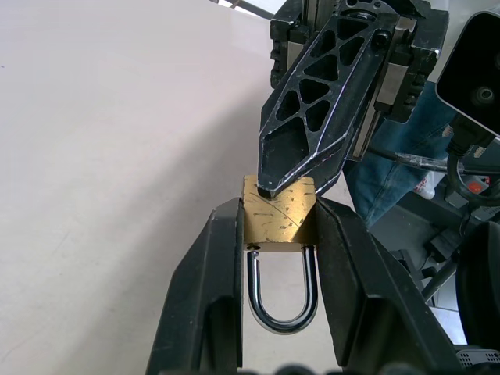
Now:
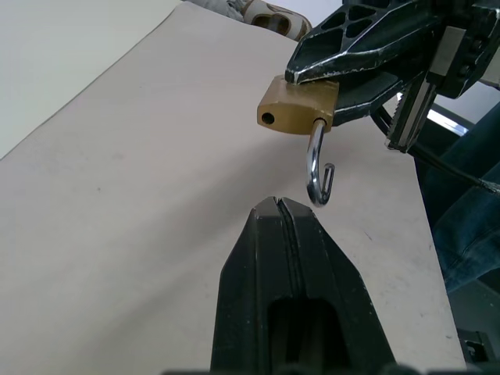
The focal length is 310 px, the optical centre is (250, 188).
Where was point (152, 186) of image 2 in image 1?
[40, 190]
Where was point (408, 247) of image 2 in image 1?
hidden
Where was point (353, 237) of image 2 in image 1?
hidden
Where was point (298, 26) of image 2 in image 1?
out of view
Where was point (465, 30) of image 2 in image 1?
moved
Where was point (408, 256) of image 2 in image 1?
hidden
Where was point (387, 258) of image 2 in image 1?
hidden
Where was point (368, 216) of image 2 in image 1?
hidden
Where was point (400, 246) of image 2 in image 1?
hidden
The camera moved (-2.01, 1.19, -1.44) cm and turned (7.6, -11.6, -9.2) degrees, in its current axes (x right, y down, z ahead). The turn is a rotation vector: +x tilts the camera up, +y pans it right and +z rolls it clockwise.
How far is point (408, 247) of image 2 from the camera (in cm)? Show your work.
Match in image 1: hidden, so can't triangulate
Depth by eye ≈ 25.8 cm
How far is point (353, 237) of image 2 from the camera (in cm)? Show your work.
Match in image 1: hidden, so can't triangulate
Depth by eye ≈ 24.9 cm
